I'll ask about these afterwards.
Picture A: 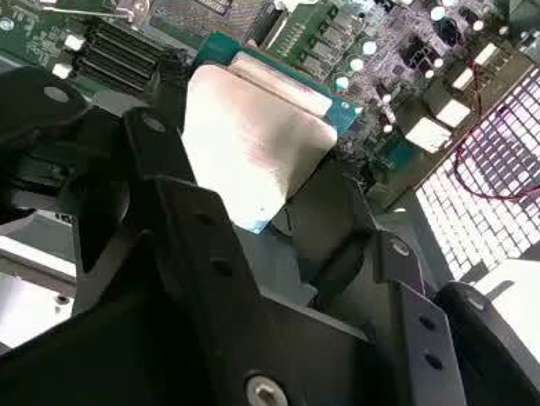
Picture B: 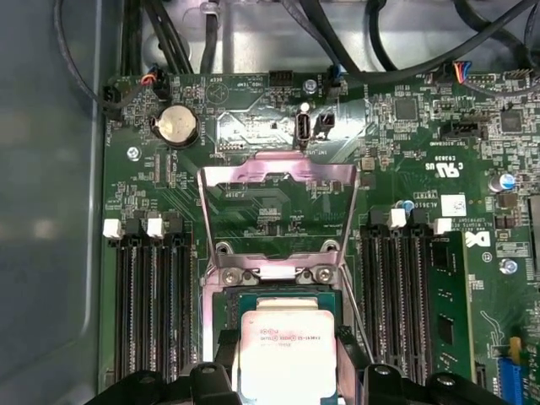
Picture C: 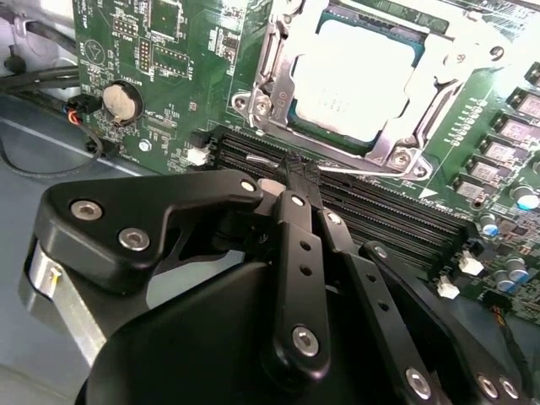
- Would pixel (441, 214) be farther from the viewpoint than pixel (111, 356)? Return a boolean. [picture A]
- true
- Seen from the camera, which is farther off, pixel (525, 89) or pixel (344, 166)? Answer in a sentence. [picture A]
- It would be pixel (525, 89).
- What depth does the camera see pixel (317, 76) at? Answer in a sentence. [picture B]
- It's 18.3 centimeters away.
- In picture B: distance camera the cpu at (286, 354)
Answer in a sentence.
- I'd estimate 14.9 centimeters.
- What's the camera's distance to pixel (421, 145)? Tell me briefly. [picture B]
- Somewhere near 17.9 centimeters.
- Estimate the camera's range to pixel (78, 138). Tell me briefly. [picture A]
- Somewhere near 9.8 centimeters.
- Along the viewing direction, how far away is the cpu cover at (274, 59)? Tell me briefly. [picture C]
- Close to 14.6 centimeters.
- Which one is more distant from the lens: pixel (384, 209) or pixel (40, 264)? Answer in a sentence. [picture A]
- Pixel (384, 209) sits farther back.
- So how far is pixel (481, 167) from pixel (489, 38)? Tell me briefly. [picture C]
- approx 5.2 centimeters
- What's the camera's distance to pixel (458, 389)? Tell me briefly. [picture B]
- Roughly 9.8 centimeters.
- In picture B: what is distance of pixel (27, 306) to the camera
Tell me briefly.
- 12.1 centimeters or so.
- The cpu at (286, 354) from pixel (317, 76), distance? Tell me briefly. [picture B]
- About 14.3 centimeters.
